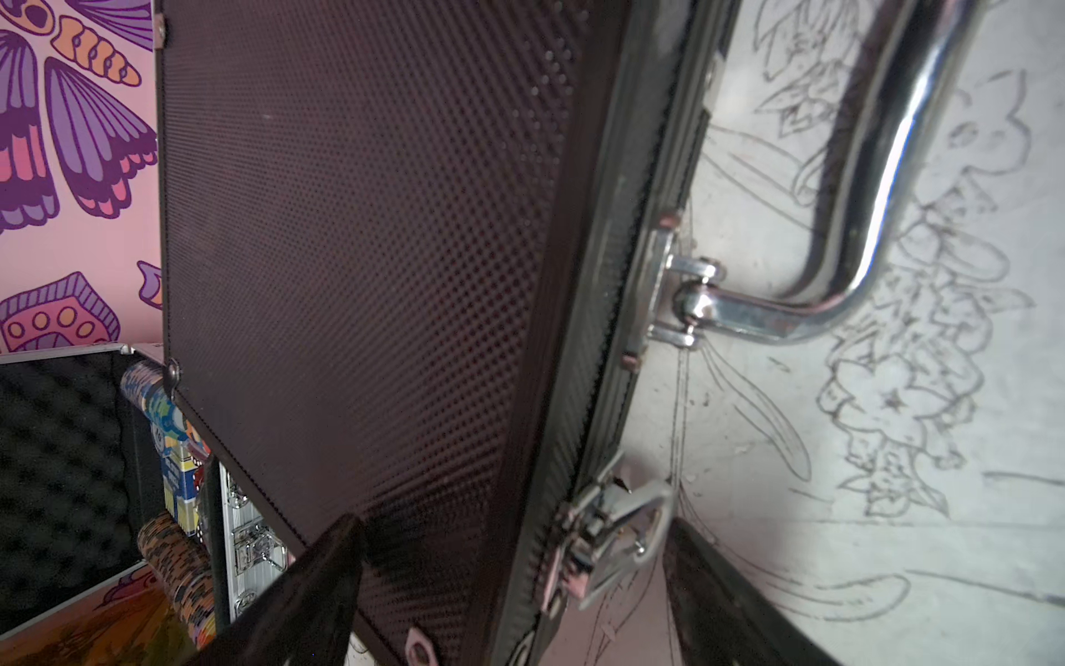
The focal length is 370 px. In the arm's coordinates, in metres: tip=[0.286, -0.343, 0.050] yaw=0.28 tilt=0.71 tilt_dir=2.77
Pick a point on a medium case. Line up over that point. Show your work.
Medium case: at (356, 258)
Going straight down, the gripper lands at: (515, 537)
Error right in the image ≈ -0.030 m
Error up in the image ≈ 0.066 m
Image right, in the arm's axes = (cos(yaw), sin(yaw)) = (cos(0.28), sin(0.28)) = (0.961, 0.276)
Image up, in the arm's axes = (-sin(yaw), cos(yaw)) = (-0.276, 0.961)
Move = error right × image right + error up × image up = -0.030 × (0.961, 0.276) + 0.066 × (-0.276, 0.961) = (-0.047, 0.055) m
Goal = tip + move = (0.286, -0.343) + (-0.047, 0.055) = (0.239, -0.288) m
Distance to move = √((-0.047)² + 0.055²) = 0.072 m
Lined up to begin with (within 0.02 m)? 0.072 ≥ 0.02, so no
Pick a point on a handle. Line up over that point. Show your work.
Handle: at (864, 202)
Going straight down, the gripper lands at: (515, 537)
Error right in the image ≈ 0.068 m
Error up in the image ≈ 0.075 m
Image right, in the arm's axes = (cos(yaw), sin(yaw)) = (cos(0.28), sin(0.28)) = (0.961, 0.276)
Image up, in the arm's axes = (-sin(yaw), cos(yaw)) = (-0.276, 0.961)
Move = error right × image right + error up × image up = 0.068 × (0.961, 0.276) + 0.075 × (-0.276, 0.961) = (0.045, 0.091) m
Goal = tip + move = (0.286, -0.343) + (0.045, 0.091) = (0.331, -0.252) m
Distance to move = √(0.045² + 0.091²) = 0.102 m
Lined up to begin with (within 0.02 m)? 0.102 ≥ 0.02, so no
